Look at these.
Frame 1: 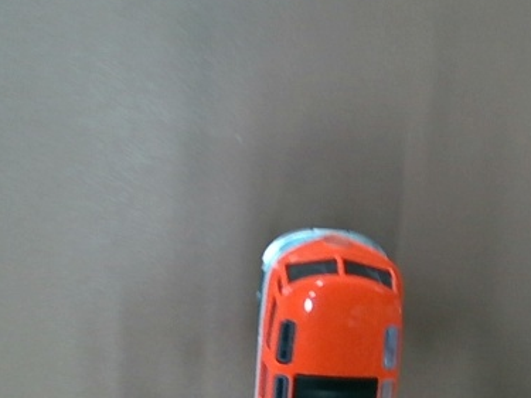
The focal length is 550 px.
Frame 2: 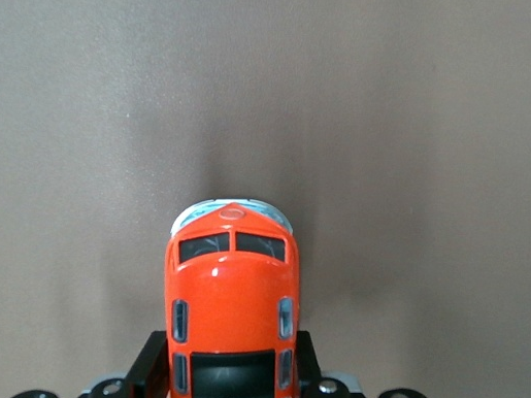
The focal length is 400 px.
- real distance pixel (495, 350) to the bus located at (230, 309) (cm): 13.9
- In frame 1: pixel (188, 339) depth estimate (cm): 20.9
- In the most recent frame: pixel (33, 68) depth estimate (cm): 14.6
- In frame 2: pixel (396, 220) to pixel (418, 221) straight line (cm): 1.0
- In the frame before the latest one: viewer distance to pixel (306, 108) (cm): 20.7
